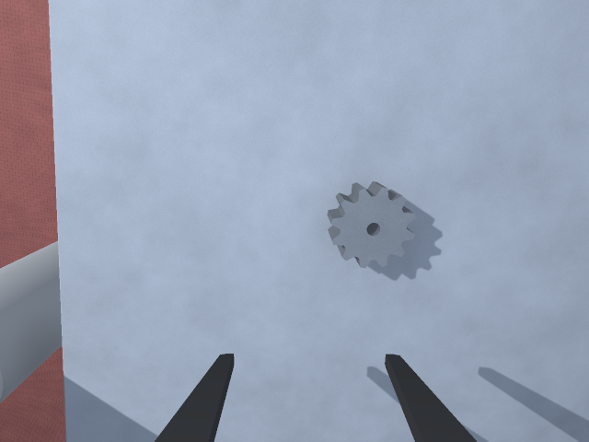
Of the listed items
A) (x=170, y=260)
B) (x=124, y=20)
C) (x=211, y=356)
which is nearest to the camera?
(x=124, y=20)

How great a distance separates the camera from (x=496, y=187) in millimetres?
206

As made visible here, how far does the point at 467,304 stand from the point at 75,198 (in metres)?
0.281

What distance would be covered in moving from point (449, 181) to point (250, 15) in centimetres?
15.7

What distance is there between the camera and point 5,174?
2.874ft

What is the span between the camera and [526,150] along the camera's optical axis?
200 mm

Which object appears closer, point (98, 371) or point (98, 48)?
point (98, 48)

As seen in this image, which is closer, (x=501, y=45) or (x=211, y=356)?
(x=501, y=45)

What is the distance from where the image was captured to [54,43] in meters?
0.179

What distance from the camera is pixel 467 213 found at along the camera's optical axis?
211 mm

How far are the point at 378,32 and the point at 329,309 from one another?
18.1 cm

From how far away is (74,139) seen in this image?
7.63 inches

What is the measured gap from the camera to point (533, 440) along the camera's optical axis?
0.268 m

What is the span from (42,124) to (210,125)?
920 millimetres

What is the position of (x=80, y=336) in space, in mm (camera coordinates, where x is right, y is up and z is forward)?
(-158, -85, 233)

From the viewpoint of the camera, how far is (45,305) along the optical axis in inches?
10.51

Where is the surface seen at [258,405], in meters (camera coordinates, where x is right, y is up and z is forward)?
(-0.029, -0.148, 0.253)
